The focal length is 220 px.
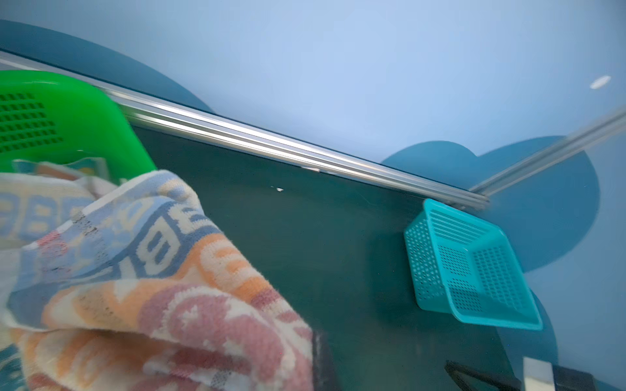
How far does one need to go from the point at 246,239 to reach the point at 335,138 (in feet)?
0.915

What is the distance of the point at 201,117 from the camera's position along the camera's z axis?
366 mm

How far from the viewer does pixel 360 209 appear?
1.794 feet

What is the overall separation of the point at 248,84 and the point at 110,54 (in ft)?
0.603

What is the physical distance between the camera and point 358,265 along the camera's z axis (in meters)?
0.478

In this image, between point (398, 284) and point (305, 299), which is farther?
point (398, 284)

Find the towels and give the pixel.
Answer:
(152, 270)

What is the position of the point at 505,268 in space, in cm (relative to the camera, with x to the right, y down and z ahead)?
(52.7, 15.7, 58.7)

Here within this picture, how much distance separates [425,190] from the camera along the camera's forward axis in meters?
0.618

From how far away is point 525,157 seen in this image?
1.930 ft

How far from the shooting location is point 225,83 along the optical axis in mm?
356

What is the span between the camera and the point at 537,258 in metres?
0.571

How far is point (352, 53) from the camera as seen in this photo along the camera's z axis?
331 mm

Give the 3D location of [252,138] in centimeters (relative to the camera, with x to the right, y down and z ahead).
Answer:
(-10.6, -11.5, 40.3)

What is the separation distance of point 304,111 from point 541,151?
0.626 m

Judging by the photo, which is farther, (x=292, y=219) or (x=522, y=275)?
(x=522, y=275)

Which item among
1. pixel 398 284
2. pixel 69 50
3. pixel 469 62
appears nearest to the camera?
pixel 69 50

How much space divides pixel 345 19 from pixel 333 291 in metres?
0.410
